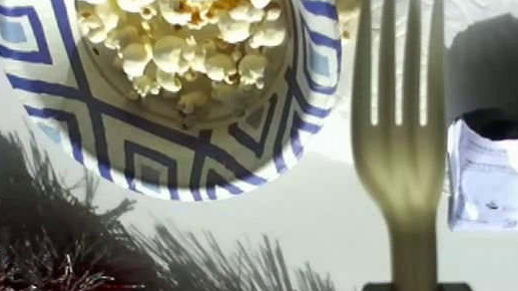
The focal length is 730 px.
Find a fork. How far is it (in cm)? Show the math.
Pixel: (400, 171)
Edges: (364, 187), (442, 187)
Size in pixels = 442 − 364 = 78 px
Physical size ≈ 2.1 cm
Distance = focal length × physical size ÷ size in pixels = 730 × 2.1 ÷ 78 = 19.7 cm
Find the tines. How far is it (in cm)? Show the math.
Pixel: (413, 59)
Edges: (361, 182), (442, 182)
Size in pixels = 442 − 361 = 81 px
Physical size ≈ 2.1 cm
Distance = focal length × physical size ÷ size in pixels = 730 × 2.1 ÷ 81 = 18.9 cm
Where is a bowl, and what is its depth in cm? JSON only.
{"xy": [143, 165], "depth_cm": 35.8}
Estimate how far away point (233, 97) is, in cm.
34.6
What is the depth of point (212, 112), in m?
0.354
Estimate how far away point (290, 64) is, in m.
0.321
